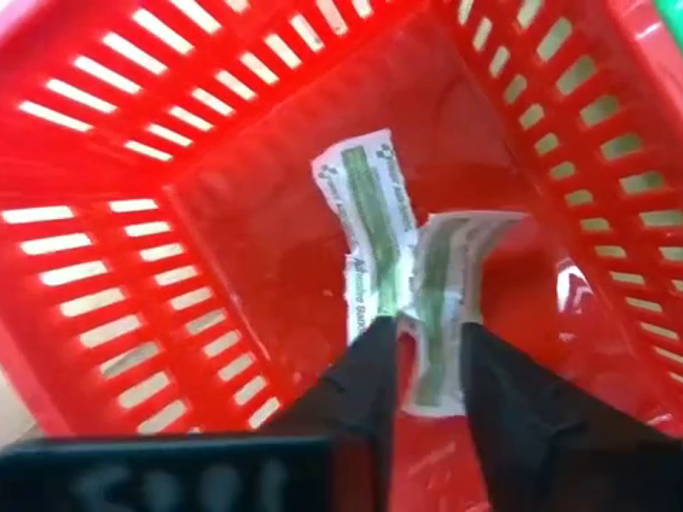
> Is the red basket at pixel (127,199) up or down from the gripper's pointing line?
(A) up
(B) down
(A)
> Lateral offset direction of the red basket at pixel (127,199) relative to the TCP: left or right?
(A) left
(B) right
(A)
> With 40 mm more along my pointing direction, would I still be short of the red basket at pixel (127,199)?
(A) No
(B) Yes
(A)
